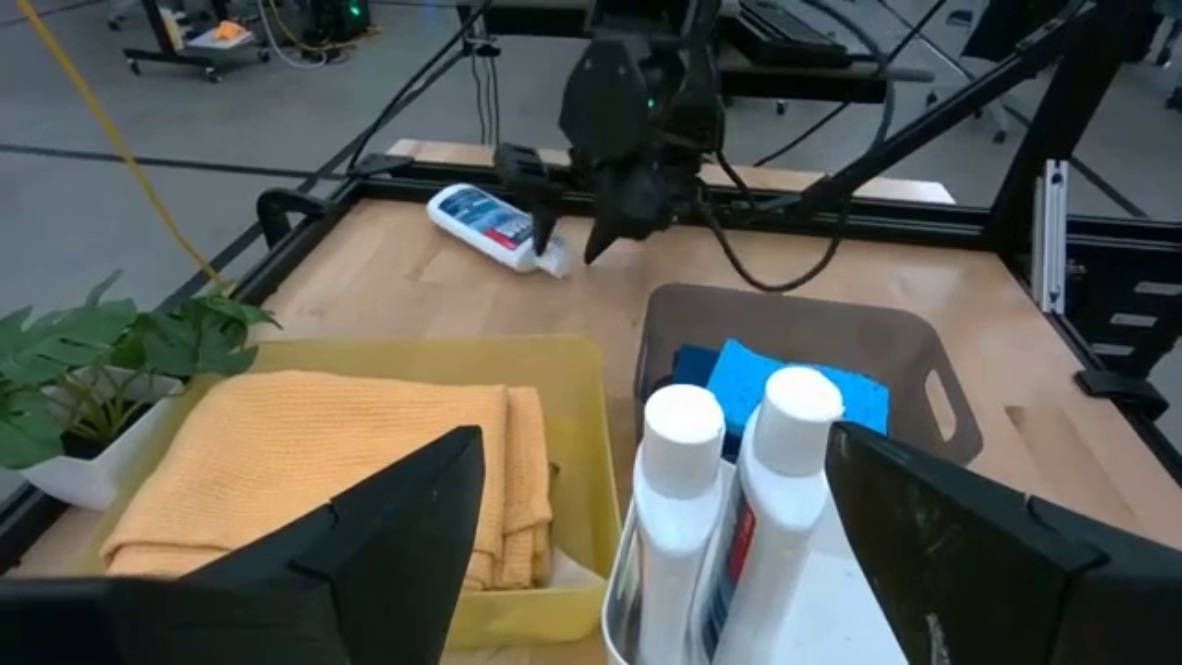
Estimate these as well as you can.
Raising the minimum range of a depth filter until one of the blue sponge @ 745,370 or the cap @ 684,412 is dropped, which goes first?
(A) the blue sponge
(B) the cap
Answer: (B)
In a depth map from this camera where larger values mean farther, would the white bottle @ 470,213 have a larger value than the blue sponge?
(A) yes
(B) no
Answer: (A)
